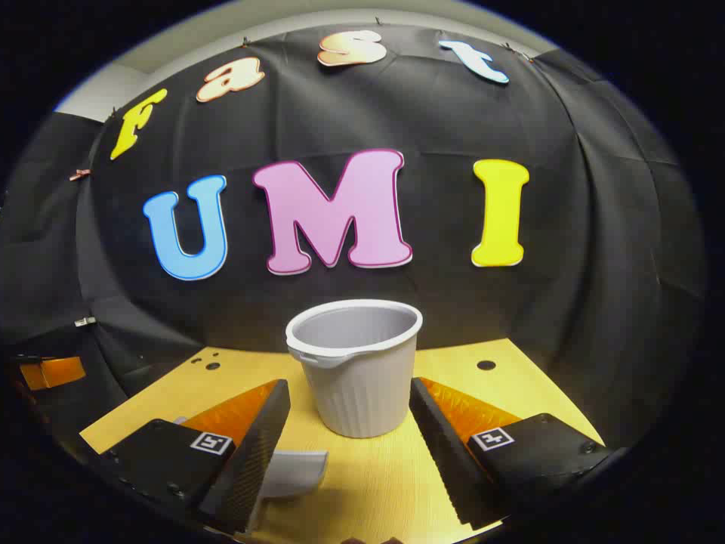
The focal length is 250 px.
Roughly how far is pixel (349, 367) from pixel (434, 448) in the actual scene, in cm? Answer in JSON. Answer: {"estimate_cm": 22.1}
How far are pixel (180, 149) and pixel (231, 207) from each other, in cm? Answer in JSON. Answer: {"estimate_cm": 31.4}
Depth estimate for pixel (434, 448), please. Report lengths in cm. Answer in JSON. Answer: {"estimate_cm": 8.5}
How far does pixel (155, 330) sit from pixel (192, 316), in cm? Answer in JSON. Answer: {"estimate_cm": 23.3}
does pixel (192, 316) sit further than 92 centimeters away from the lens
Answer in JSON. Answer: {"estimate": false}
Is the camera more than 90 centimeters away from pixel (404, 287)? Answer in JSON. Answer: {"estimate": false}
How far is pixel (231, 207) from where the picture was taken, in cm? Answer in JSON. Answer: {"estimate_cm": 54.5}
